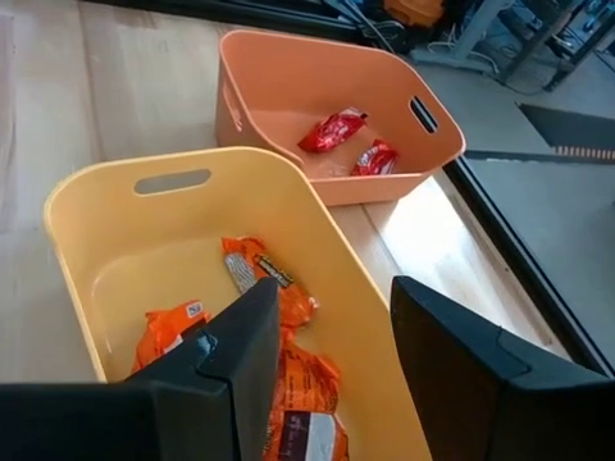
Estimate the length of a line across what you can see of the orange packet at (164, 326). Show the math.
Real span ≈ 4.1 cm
Opposite edges: (137, 345), (200, 303)
Span in pixels = √((200 − 137)² + (345 − 303)²) = 76 px
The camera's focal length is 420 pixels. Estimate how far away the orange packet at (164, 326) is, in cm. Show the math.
Distance = focal length × real span ÷ span in pixels = 420 × 4.1 ÷ 76 = 22.7 cm
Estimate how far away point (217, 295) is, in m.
0.28
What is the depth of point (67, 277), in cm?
19.7
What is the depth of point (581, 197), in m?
2.41
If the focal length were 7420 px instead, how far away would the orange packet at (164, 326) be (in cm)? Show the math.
Distance = focal length × real span ÷ span in pixels = 7420 × 4.1 ÷ 76 = 400.3 cm
